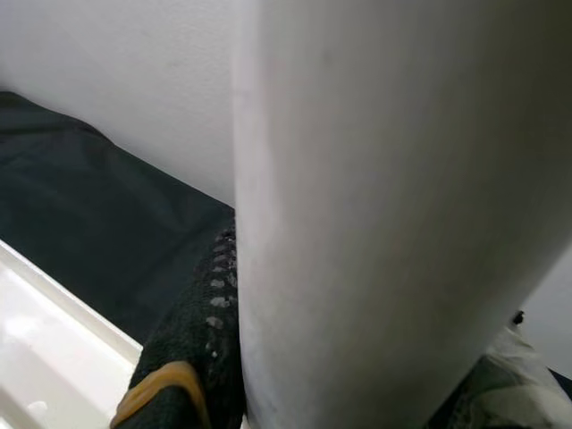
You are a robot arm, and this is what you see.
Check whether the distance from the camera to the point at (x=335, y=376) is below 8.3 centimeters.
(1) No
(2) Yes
2
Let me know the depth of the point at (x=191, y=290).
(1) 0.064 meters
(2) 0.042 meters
1
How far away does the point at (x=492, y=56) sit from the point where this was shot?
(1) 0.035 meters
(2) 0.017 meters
1
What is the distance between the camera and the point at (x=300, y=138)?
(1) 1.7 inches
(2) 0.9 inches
1
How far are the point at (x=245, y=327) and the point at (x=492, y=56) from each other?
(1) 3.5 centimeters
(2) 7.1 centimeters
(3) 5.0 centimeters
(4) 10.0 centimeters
3
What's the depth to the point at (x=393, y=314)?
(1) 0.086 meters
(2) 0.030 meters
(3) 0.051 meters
3
